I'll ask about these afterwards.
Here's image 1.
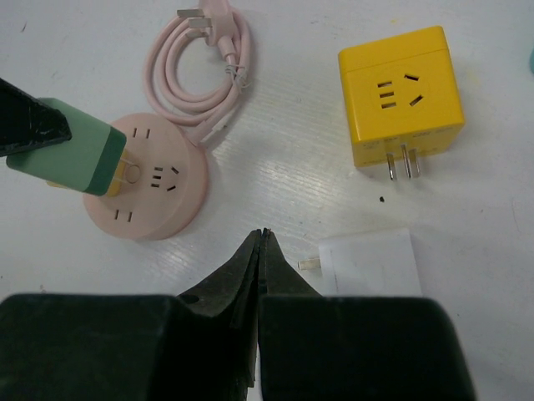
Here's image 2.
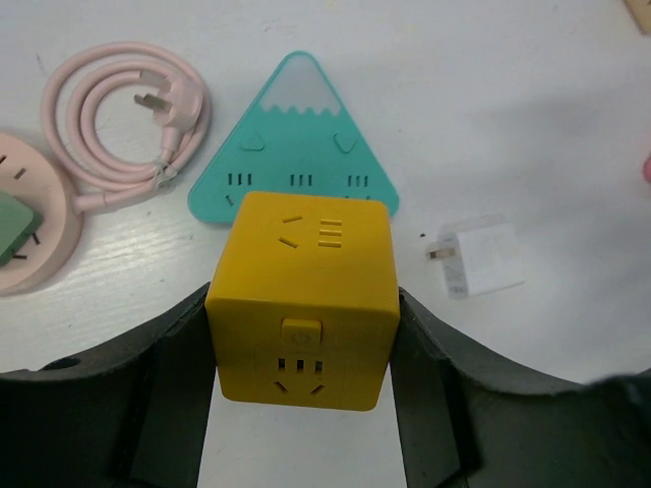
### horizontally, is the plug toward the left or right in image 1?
left

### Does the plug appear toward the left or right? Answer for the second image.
left

